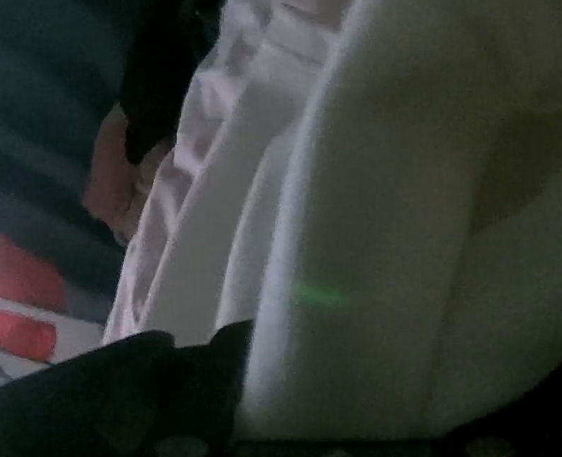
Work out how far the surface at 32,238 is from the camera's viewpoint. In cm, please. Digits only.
121.3
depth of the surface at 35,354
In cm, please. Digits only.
99.8
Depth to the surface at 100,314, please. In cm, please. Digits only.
110.0
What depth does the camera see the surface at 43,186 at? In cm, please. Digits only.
120.4
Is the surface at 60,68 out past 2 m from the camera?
No.
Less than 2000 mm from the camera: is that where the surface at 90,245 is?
Yes.
